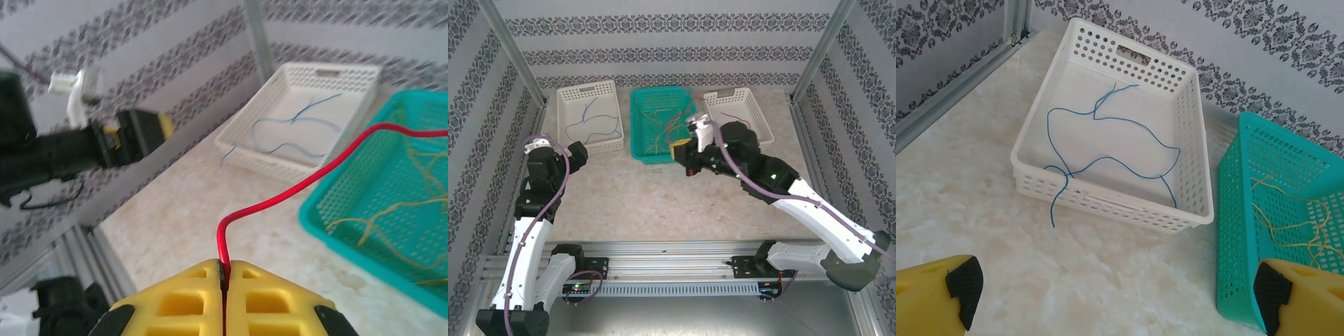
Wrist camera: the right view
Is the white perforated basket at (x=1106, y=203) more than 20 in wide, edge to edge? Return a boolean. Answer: False
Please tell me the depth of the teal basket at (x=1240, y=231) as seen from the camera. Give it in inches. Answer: 14.0 in
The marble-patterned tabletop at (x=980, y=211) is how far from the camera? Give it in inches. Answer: 13.0 in
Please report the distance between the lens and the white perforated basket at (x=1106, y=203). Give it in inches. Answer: 13.4 in
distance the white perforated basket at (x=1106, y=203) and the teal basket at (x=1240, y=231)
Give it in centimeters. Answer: 17.8 cm
